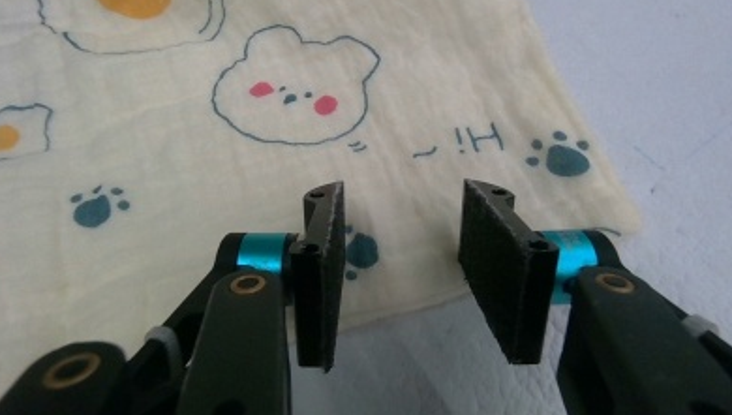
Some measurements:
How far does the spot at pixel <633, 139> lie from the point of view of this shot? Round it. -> 5 in
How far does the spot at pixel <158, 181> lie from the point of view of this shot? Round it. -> 5 in
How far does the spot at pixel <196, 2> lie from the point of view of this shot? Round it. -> 6 in
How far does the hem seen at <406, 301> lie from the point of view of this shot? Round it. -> 4 in
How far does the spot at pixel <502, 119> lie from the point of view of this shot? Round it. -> 5 in
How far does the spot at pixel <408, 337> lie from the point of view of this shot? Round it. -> 4 in
